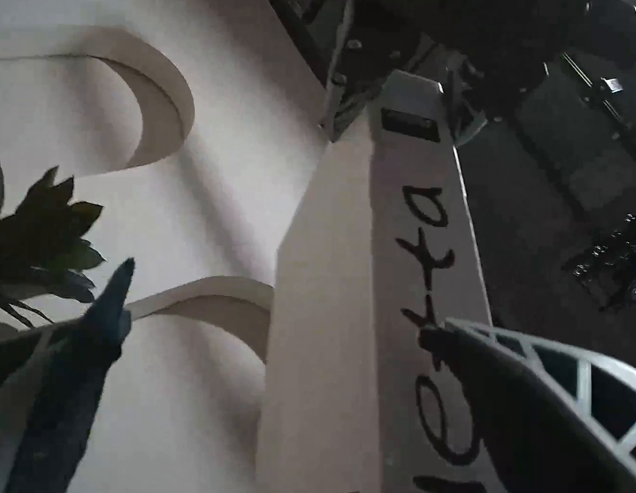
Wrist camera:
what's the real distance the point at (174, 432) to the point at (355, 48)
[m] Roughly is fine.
1.6 m
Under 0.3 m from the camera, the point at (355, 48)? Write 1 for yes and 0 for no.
1
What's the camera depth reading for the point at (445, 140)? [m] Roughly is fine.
0.2 m
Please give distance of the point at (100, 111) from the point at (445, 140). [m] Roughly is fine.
2.1 m
